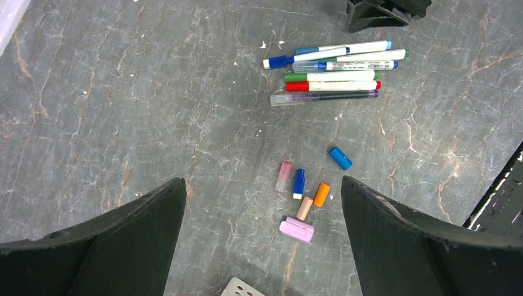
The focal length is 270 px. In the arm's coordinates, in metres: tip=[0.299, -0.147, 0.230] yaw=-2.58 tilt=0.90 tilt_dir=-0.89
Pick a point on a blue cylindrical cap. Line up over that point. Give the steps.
Blue cylindrical cap: at (337, 153)
Where the gripper would land: (287, 164)
Error right in the picture ≈ 0.065 m
Error up in the picture ≈ 0.013 m
Picture right, in the arm's axes = (cos(yaw), sin(yaw)) = (cos(-2.58), sin(-2.58)) = (-0.846, -0.533)
Picture up, in the arm's axes = (-sin(yaw), cos(yaw)) = (0.533, -0.846)
Move = error right × picture right + error up × picture up = 0.065 × (-0.846, -0.533) + 0.013 × (0.533, -0.846) = (-0.048, -0.046) m
Goal = tip + move = (0.299, -0.147) + (-0.048, -0.046) = (0.251, -0.193) m
Length of the move = √((-0.048)² + (-0.046)²) = 0.066 m
Lined up before moving (within 0.02 m)? 0.066 ≥ 0.02, so no
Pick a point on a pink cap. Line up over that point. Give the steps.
Pink cap: at (295, 228)
Where the gripper would land: (287, 164)
Error right in the picture ≈ 0.011 m
Error up in the picture ≈ -0.085 m
Picture right, in the arm's axes = (cos(yaw), sin(yaw)) = (cos(-2.58), sin(-2.58)) = (-0.846, -0.533)
Picture up, in the arm's axes = (-sin(yaw), cos(yaw)) = (0.533, -0.846)
Move = error right × picture right + error up × picture up = 0.011 × (-0.846, -0.533) + (-0.085) × (0.533, -0.846) = (-0.055, 0.066) m
Goal = tip + move = (0.299, -0.147) + (-0.055, 0.066) = (0.244, -0.081) m
Length of the move = √((-0.055)² + 0.066²) = 0.086 m
Lined up before moving (within 0.02 m)? 0.086 ≥ 0.02, so no
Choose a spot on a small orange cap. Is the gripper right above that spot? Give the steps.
Small orange cap: at (324, 188)
Where the gripper would land: (287, 164)
Error right in the picture ≈ 0.049 m
Error up in the picture ≈ -0.032 m
Picture right, in the arm's axes = (cos(yaw), sin(yaw)) = (cos(-2.58), sin(-2.58)) = (-0.846, -0.533)
Picture up, in the arm's axes = (-sin(yaw), cos(yaw)) = (0.533, -0.846)
Move = error right × picture right + error up × picture up = 0.049 × (-0.846, -0.533) + (-0.032) × (0.533, -0.846) = (-0.059, 0.001) m
Goal = tip + move = (0.299, -0.147) + (-0.059, 0.001) = (0.240, -0.146) m
Length of the move = √((-0.059)² + 0.001²) = 0.059 m
Lined up (within 0.02 m)? 0.059 ≥ 0.02, so no
